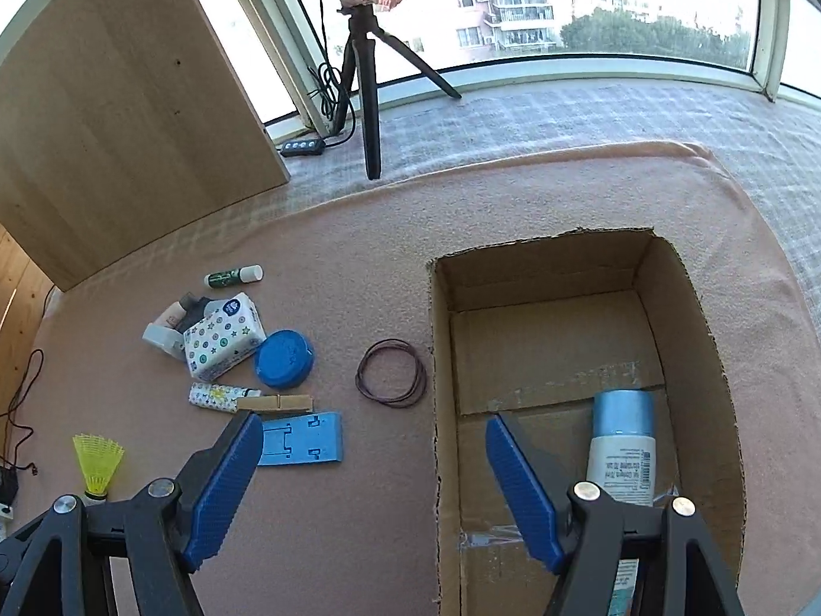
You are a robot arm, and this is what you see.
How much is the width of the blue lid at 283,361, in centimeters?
To grasp the blue lid at 283,361, the gripper must open about 5.0 cm.
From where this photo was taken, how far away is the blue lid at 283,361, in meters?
The blue lid at 283,361 is at a depth of 0.285 m.
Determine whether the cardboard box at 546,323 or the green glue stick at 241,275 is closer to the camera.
Between the cardboard box at 546,323 and the green glue stick at 241,275, the lens is nearest to the cardboard box.
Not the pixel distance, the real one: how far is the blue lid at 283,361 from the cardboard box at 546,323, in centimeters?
Measured in 3D, the distance from the blue lid at 283,361 to the cardboard box at 546,323 is 20.3 cm.
